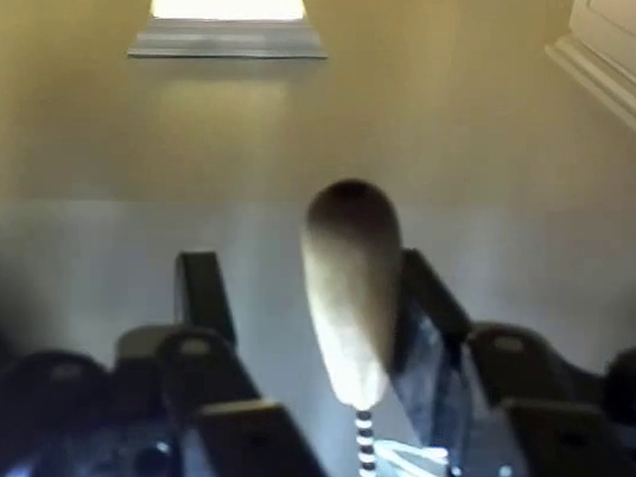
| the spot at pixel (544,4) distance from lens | 10.3 feet. |
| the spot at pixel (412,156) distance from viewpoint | 6.1 feet. |
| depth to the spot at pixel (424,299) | 0.5 feet. |
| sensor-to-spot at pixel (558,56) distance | 8.4 feet. |
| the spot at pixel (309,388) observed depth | 3.7 feet. |
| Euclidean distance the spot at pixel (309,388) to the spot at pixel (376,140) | 3.0 feet. |
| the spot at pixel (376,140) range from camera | 6.3 feet. |
